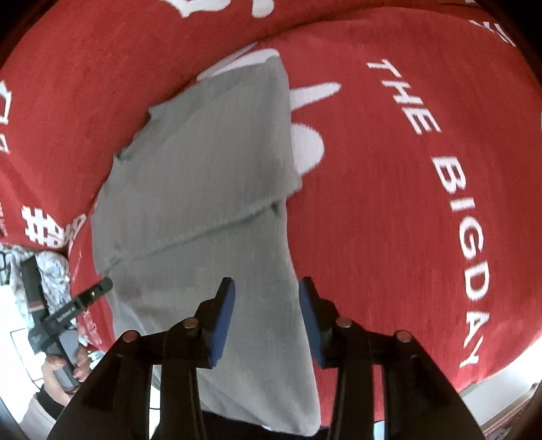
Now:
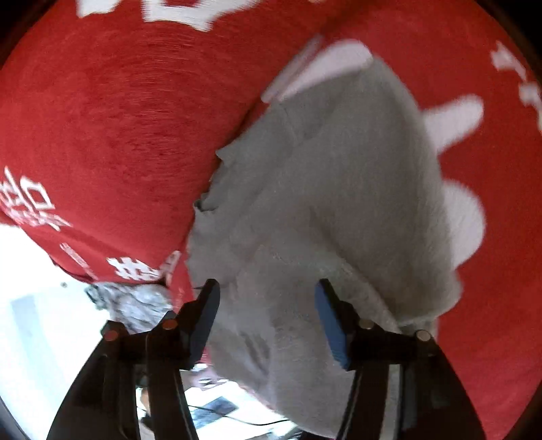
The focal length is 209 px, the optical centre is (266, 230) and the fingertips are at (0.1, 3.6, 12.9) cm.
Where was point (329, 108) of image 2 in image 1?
[235, 83]
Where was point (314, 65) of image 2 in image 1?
[240, 60]
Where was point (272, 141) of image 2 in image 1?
[189, 104]
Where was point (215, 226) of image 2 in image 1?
[125, 176]
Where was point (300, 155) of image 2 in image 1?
[200, 113]
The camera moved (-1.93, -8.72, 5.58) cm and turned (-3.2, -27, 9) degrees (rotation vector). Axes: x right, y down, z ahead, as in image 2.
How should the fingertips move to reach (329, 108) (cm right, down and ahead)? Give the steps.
In image 1: (235, 83)
Lens distortion: too large to triangulate
Estimated depth ~ 13.4 cm
Right of the camera ~ 4.8 cm
Down from the camera ~ -9.3 cm
From the fingertips = (right, down, depth) - fingertips = (4.8, -9.3, 13.4) - (0.1, 3.6, 12.9) = (4.7, -12.9, 0.5) cm
Is that point where the fingertips would close? no
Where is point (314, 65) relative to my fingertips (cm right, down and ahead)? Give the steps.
In image 1: (240, 60)
Lens distortion: too large to triangulate
Estimated depth ~ 14.7 cm
Right of the camera ~ 4.5 cm
Down from the camera ~ -15.4 cm
From the fingertips = (right, down, depth) - fingertips = (4.5, -15.4, 14.7) - (0.1, 3.6, 12.9) = (4.4, -19.0, 1.8) cm
Is that point where the fingertips would close? no
